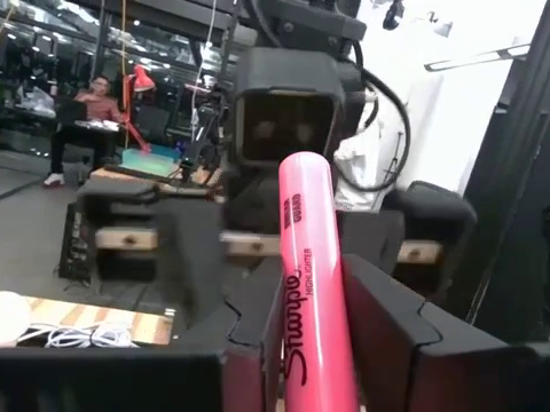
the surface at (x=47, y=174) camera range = 4.01 meters.
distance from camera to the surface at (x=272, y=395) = 0.07 meters.
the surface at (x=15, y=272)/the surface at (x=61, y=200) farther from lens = The surface at (x=61, y=200).
